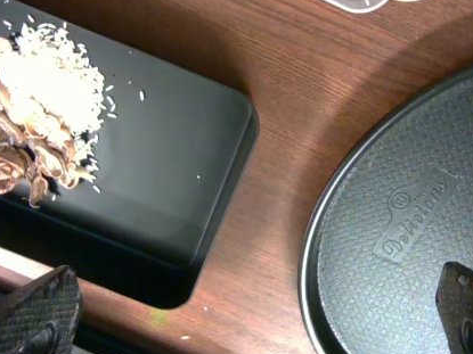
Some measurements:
How far does the arm still need to advance before the fingertips are even with the shallow black tray at (130,233), in inches?
Answer:
approximately 7.2 in
Right or left: which way to slide the gripper toward the shallow black tray at (130,233)?
Answer:
left
